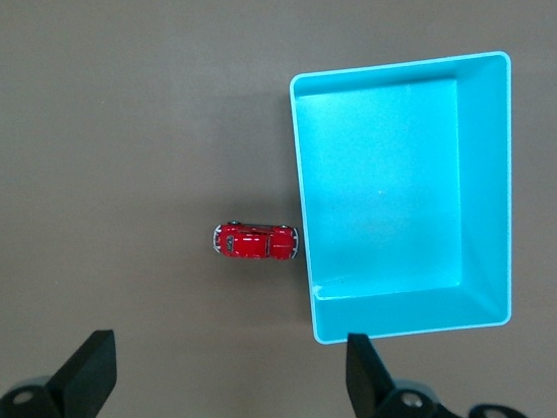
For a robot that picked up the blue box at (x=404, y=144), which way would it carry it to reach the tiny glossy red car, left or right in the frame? Left.
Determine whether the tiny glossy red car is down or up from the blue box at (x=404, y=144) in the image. Down.
